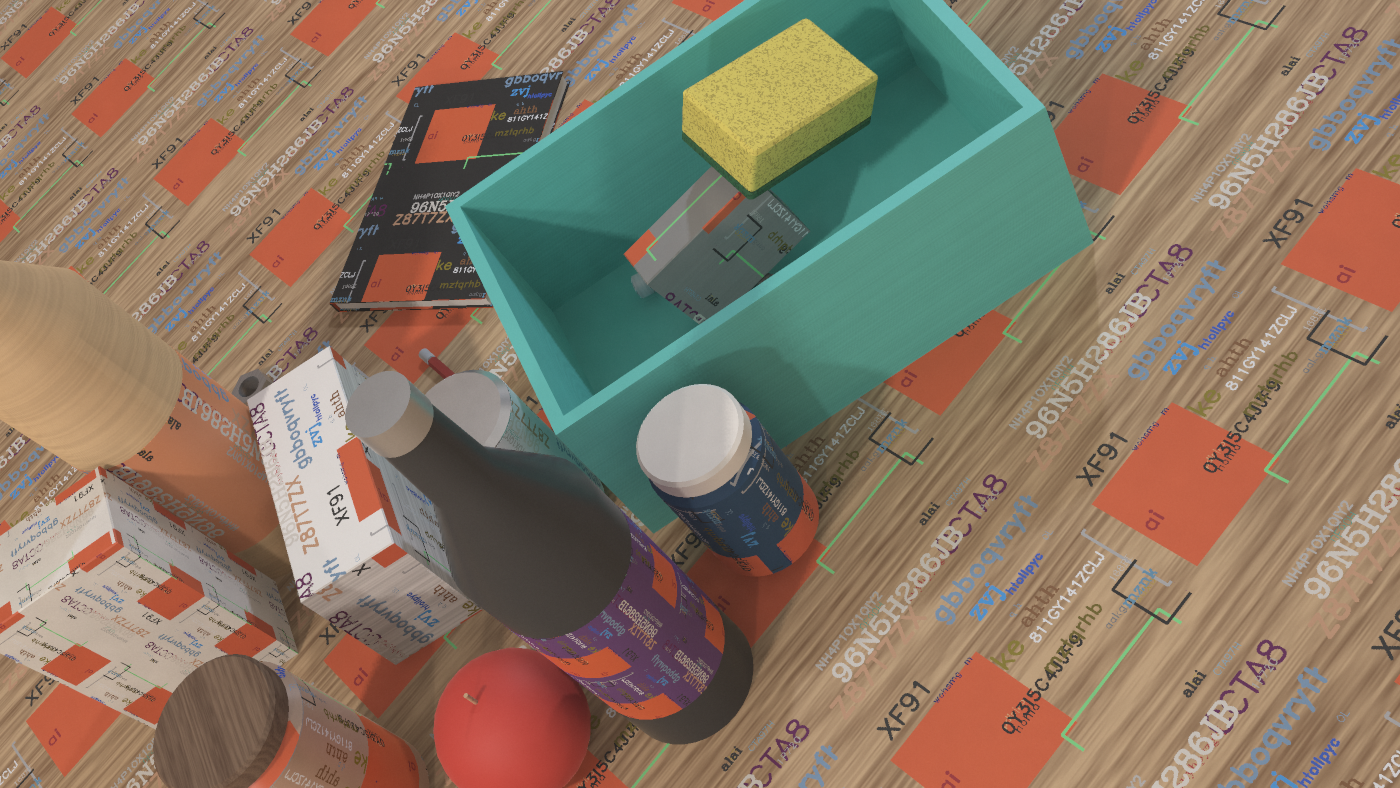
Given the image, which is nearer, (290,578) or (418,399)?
(418,399)

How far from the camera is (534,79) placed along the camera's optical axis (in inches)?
44.47

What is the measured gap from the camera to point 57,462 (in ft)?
3.769

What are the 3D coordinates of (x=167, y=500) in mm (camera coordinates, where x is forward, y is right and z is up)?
(914, -313, -63)

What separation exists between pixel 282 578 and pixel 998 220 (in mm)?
506

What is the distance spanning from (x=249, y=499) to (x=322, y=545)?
10.3 centimetres

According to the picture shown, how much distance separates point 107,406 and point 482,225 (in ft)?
0.786

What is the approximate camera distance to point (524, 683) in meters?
0.797

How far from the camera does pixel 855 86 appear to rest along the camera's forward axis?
2.821 feet

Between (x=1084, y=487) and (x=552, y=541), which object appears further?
(x=1084, y=487)

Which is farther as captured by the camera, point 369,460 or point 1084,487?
point 369,460

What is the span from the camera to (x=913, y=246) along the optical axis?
2.678 feet

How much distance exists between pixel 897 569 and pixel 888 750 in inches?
3.87

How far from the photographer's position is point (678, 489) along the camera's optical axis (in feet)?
2.533

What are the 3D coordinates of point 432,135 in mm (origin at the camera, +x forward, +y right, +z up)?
(1145, -197, 190)

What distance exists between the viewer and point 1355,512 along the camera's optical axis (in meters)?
0.739

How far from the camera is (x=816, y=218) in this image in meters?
0.965
